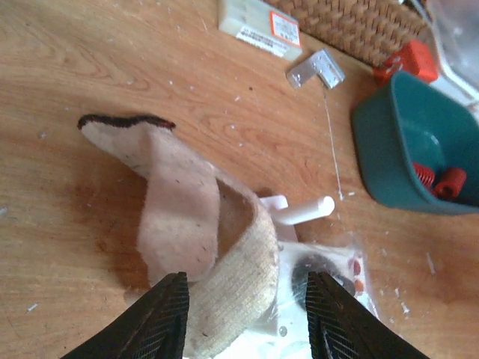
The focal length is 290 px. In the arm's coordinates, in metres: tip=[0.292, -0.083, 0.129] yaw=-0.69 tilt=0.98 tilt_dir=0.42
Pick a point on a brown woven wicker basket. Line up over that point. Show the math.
Brown woven wicker basket: pixel (368, 29)
Spot straight below the gripper: (209, 288)
Gap right in the image: about 0.210 m
Gap up in the image: about 0.305 m
Image right, in the arm's axes = (cos(yaw), sin(yaw)) = (cos(-0.69), sin(-0.69)) = (0.771, -0.637)
Image up, in the arm's axes = (-sin(yaw), cos(yaw)) = (0.637, 0.771)
Move = gap right * image right + gap up * image up = 0.210 * (0.771, -0.637) + 0.305 * (0.637, 0.771) = (0.356, 0.101) m
Target = tip + move = (0.292, -0.083) + (0.356, 0.101) = (0.648, 0.018) m
Distance to move = sqrt(0.356^2 + 0.101^2) = 0.370 m
Already lined up (within 0.02 m)? 0.370 >= 0.02, so no
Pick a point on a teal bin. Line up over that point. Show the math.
Teal bin: pixel (408, 123)
Spot straight below the gripper: (209, 288)
Gap right in the image: about 0.350 m
Gap up in the image: about 0.244 m
Image right, in the arm's axes = (cos(yaw), sin(yaw)) = (cos(-0.69), sin(-0.69)) = (0.771, -0.637)
Image up, in the arm's axes = (-sin(yaw), cos(yaw)) = (0.637, 0.771)
Move = gap right * image right + gap up * image up = 0.350 * (0.771, -0.637) + 0.244 * (0.637, 0.771) = (0.425, -0.035) m
Target = tip + move = (0.292, -0.083) + (0.425, -0.035) = (0.717, -0.118) m
Distance to move = sqrt(0.425^2 + (-0.035)^2) = 0.426 m
Already lined up (within 0.02 m)? 0.426 >= 0.02, so no
